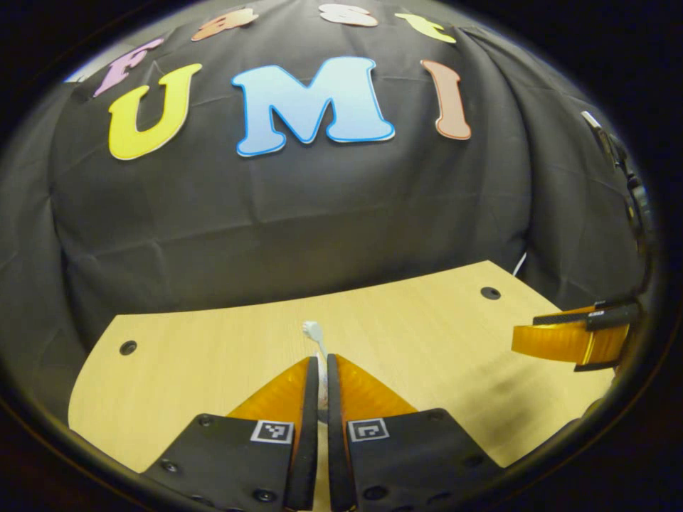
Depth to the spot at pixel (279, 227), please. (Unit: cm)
54.5
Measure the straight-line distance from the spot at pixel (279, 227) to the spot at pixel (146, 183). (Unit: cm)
42.5
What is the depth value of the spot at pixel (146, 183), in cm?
41.9
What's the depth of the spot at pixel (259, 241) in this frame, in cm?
54.7
